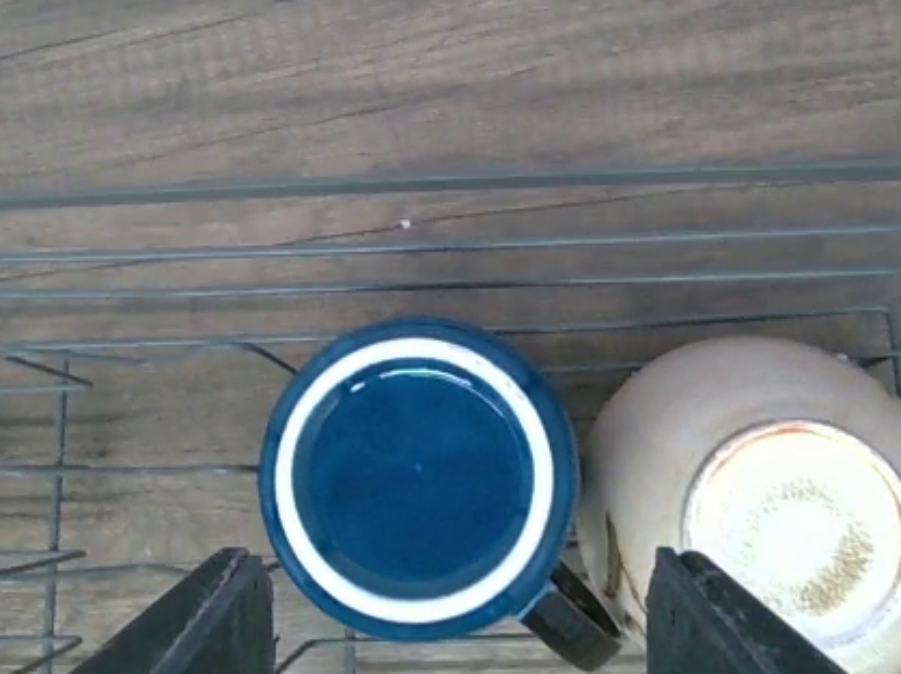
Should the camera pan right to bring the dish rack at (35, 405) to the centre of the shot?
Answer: no
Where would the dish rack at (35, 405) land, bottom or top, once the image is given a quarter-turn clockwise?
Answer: top
